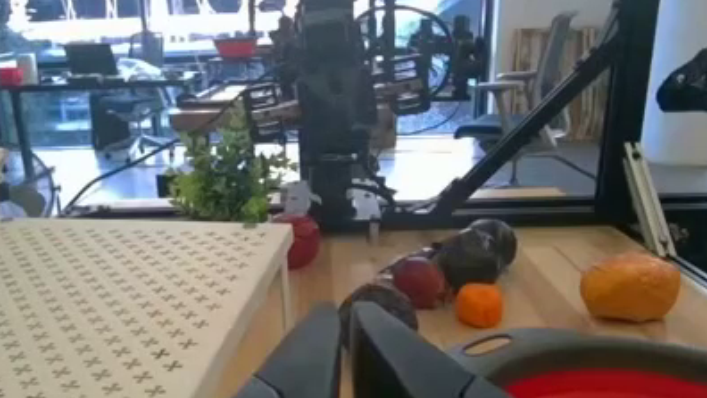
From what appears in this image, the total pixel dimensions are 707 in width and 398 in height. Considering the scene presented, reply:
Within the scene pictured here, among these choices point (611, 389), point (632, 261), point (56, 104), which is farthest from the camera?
point (56, 104)

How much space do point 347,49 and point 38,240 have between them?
13.87 inches

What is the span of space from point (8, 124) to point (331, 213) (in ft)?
13.860

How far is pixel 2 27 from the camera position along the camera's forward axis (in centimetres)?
400.9

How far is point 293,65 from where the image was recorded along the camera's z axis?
0.584m

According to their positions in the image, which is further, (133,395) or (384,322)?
(133,395)

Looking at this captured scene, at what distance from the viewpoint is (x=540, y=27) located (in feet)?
13.363

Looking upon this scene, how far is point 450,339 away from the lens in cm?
49.5

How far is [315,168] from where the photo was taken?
29.05 inches

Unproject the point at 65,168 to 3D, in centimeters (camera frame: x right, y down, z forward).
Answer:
(-190.2, -20.2, 365.1)

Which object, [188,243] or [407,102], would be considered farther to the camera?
[407,102]

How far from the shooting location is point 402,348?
0.084 meters

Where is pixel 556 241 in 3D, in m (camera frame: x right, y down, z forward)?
(0.243, 0.053, 0.725)

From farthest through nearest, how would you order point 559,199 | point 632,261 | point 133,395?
point 559,199 > point 632,261 > point 133,395

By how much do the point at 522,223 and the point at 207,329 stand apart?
0.620 meters

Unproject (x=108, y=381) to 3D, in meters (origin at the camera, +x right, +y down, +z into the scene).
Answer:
(-0.087, 0.064, 0.193)

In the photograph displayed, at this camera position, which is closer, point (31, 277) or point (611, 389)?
point (31, 277)

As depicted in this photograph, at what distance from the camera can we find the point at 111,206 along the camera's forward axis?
0.824m

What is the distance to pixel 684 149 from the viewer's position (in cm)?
406.8

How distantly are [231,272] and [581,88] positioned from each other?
0.581 m

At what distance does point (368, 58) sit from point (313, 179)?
0.194m

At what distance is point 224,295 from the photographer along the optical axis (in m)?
0.262

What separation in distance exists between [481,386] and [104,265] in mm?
270
